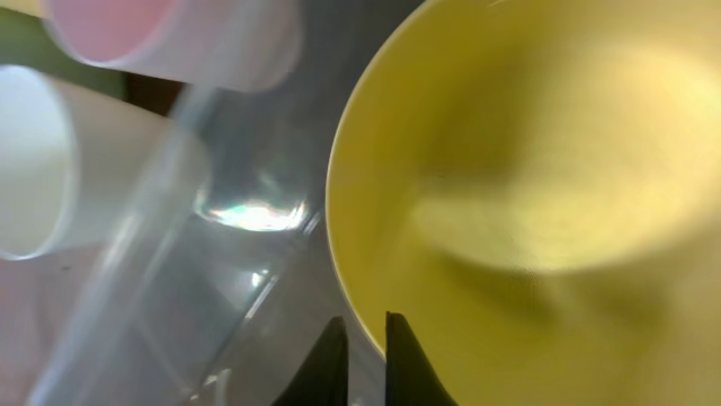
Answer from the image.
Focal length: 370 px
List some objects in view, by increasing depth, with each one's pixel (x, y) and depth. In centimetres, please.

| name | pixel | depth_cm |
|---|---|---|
| yellow bowl | [454, 69] | 11.5 |
| pink cup | [176, 40] | 12.6 |
| white cup | [72, 158] | 13.9 |
| clear plastic container | [217, 298] | 22.0 |

